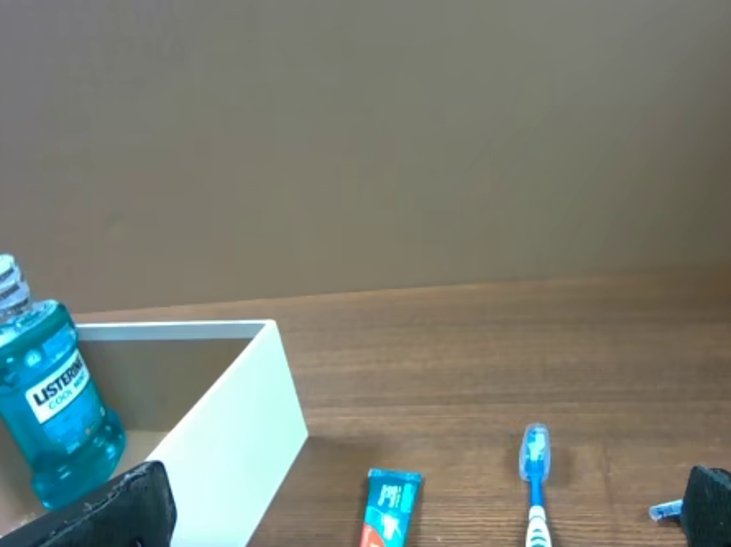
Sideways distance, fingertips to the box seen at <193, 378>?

183mm left

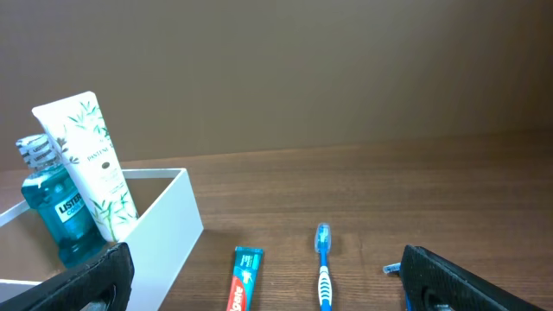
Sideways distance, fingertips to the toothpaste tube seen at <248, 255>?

32mm left

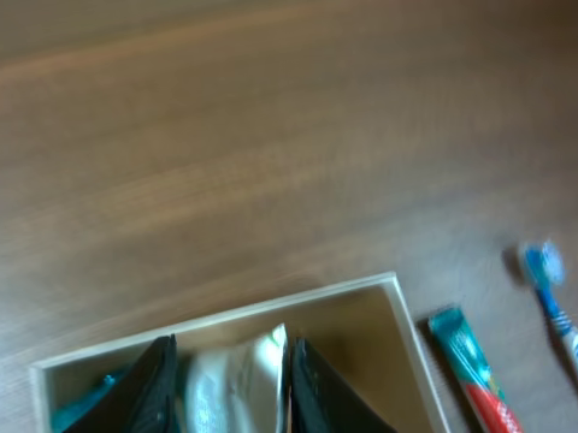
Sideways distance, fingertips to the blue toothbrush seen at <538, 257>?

241mm right

